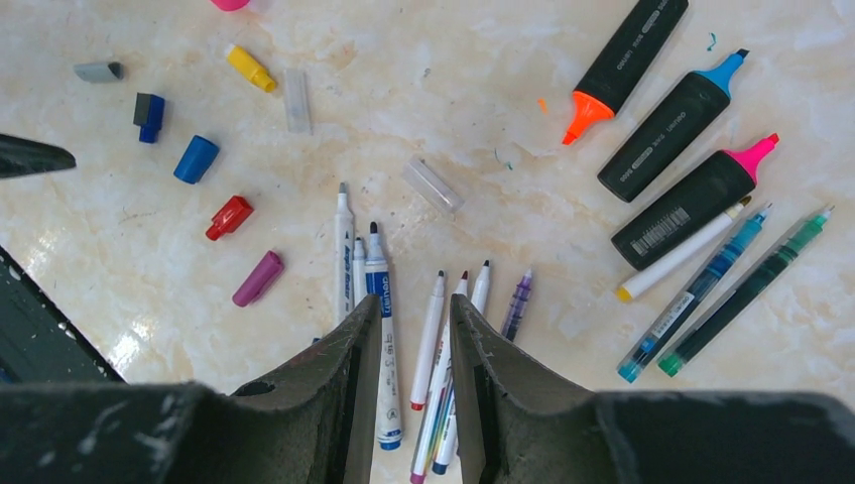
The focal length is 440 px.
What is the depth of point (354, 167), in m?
0.282
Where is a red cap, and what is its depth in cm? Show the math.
Location: (236, 211)
Opposite edges: (210, 238), (245, 200)
Size in the image = sqrt((245 - 210)^2 + (238 - 200)^2) = 52 px
True size: about 3.6 cm
Depth = focal length * true size / size in the image = 440 * 3.6 / 52 = 30.5 cm
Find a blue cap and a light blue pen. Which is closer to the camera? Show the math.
Blue cap: at (200, 153), depth: about 28.9 cm
Light blue pen: at (687, 301), depth: about 23.8 cm
Depths: 23.8 < 28.9
Answer: light blue pen
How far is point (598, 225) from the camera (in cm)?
25.5
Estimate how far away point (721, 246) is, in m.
0.242
